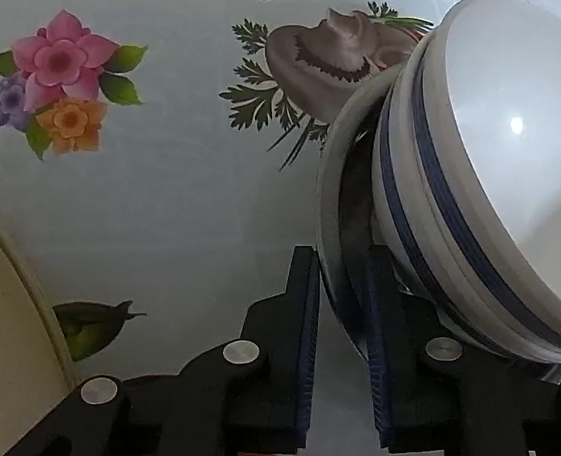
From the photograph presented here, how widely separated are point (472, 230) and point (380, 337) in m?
0.03

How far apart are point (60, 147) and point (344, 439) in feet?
0.45

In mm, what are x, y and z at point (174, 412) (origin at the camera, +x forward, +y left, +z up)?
(71, 18, -31)

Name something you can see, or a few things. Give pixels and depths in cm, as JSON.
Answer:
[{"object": "steel dish", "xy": [338, 181], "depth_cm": 12.7}, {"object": "tomato-print tablecloth", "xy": [159, 165], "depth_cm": 15.2}]

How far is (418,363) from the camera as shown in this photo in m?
0.08

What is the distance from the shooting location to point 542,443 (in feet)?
0.22

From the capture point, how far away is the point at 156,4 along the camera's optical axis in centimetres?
16.5

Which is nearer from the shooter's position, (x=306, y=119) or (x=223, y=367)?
(x=223, y=367)

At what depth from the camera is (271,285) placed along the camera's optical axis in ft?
0.51

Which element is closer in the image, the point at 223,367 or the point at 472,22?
the point at 223,367

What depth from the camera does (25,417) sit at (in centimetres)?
9.4

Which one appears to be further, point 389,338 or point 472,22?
point 472,22

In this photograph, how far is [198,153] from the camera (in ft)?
0.52

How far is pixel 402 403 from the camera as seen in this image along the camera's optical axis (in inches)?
2.87

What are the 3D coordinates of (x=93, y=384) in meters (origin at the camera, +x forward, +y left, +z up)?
(0.078, 0.035, -0.030)

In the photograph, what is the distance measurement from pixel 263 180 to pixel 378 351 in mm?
92

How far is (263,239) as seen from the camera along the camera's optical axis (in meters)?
0.16

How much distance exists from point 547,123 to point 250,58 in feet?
0.39
